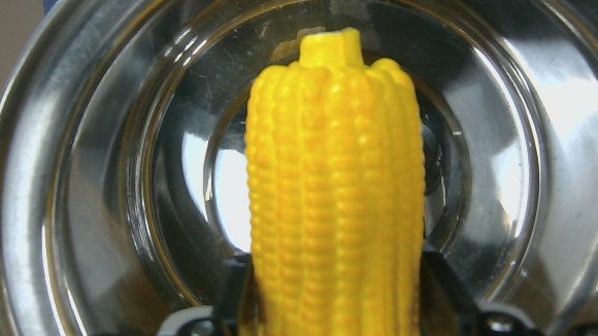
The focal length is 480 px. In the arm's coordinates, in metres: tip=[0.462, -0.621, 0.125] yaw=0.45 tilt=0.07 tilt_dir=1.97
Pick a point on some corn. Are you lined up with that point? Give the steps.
Corn: at (333, 135)
Spot straight below the gripper: (335, 279)
Gap right in the image ≈ -0.001 m
Gap up in the image ≈ 0.051 m
Image right, in the arm's axes = (cos(yaw), sin(yaw)) = (cos(0.45), sin(0.45)) = (0.900, 0.435)
Image up, in the arm's axes = (-sin(yaw), cos(yaw)) = (-0.435, 0.900)
Move = gap right * image right + gap up * image up = -0.001 * (0.900, 0.435) + 0.051 * (-0.435, 0.900) = (-0.023, 0.045) m
Target = tip + move = (0.462, -0.621) + (-0.023, 0.045) = (0.439, -0.576) m
Length of the move = sqrt((-0.023)^2 + 0.045^2) = 0.051 m
Lined up (within 0.02 m)? 0.051 >= 0.02, so no
